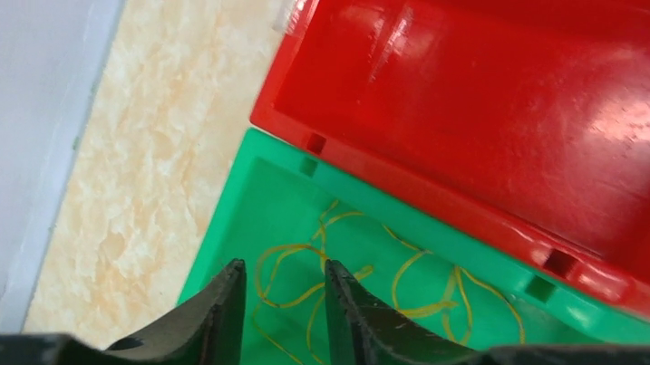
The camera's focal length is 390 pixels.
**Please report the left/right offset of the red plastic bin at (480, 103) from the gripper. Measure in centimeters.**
That's 9.7 cm right.

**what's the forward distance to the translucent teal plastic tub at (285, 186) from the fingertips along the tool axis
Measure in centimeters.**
The translucent teal plastic tub: 5.5 cm.

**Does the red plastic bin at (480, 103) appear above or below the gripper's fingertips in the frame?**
In the frame, the red plastic bin at (480, 103) is above the gripper's fingertips.

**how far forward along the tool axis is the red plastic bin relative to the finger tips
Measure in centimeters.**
The red plastic bin is 8.6 cm ahead.

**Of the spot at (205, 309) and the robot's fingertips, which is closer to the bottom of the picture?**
The spot at (205, 309) is closer to the bottom edge than the robot's fingertips.

